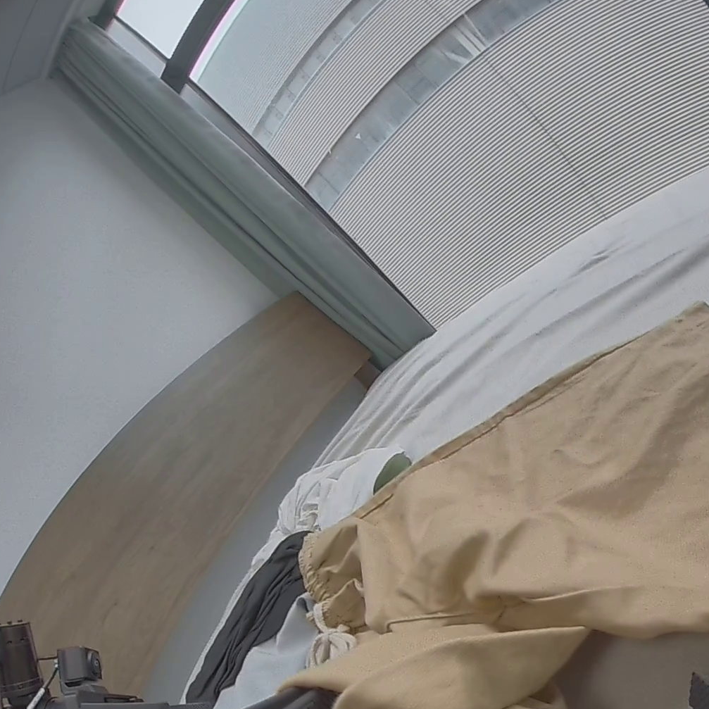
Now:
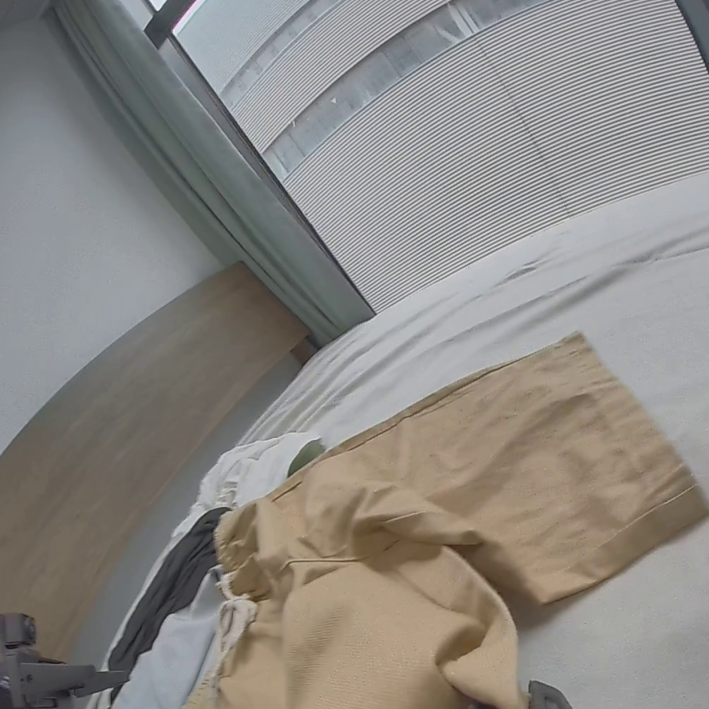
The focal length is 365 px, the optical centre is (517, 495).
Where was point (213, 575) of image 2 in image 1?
[301, 604]
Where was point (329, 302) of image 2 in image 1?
[389, 323]
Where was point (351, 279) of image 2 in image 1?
[408, 299]
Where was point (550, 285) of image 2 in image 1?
[638, 266]
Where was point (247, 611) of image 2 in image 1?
[344, 645]
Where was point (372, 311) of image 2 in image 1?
[432, 328]
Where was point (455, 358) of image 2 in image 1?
[550, 350]
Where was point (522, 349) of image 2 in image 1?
[633, 329]
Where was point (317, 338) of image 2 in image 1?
[380, 360]
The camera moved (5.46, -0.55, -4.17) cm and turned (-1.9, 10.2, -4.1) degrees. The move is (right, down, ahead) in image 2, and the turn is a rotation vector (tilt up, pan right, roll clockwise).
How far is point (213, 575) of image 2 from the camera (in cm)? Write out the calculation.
Match in image 1: (301, 604)
Lens distortion: too large to triangulate
Depth ≈ 32.6 cm
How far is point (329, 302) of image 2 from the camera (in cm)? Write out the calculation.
Match in image 1: (389, 323)
Lens distortion: too large to triangulate
Depth ≈ 111.3 cm
